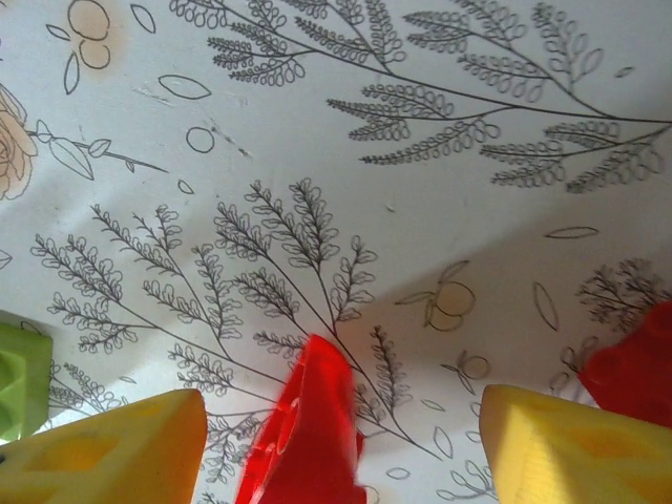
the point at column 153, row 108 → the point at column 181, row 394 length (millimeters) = 62
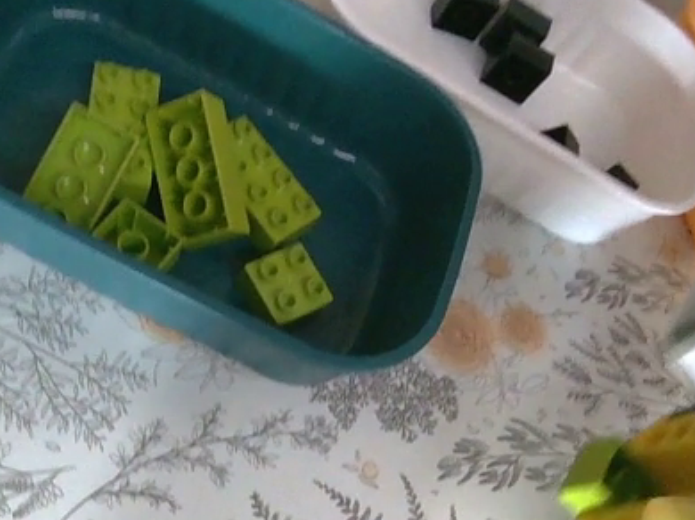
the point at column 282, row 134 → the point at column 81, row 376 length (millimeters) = 167
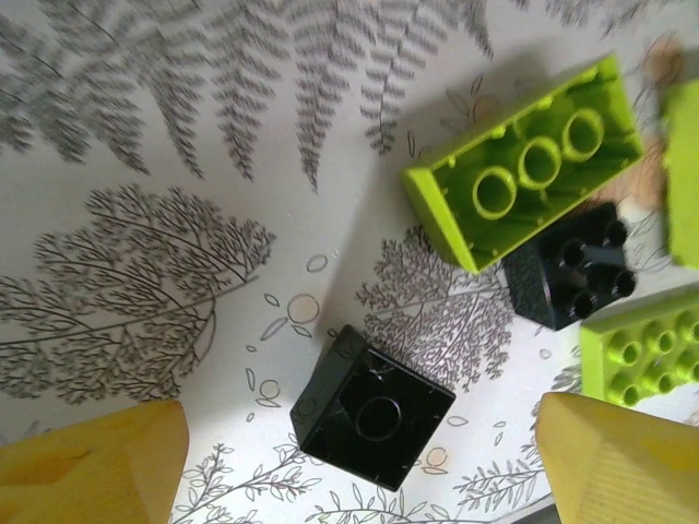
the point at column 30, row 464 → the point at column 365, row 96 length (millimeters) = 110
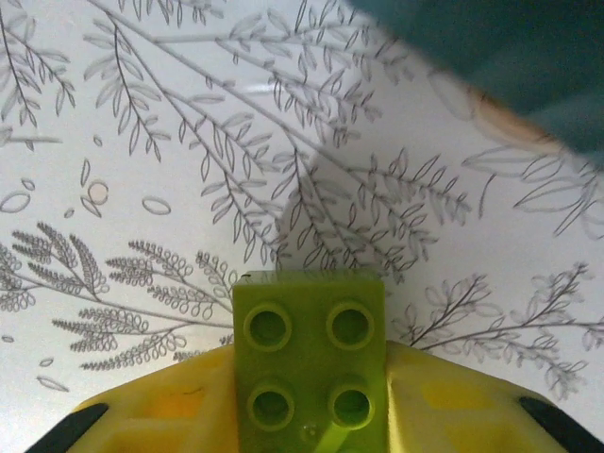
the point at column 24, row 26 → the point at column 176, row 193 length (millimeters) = 63
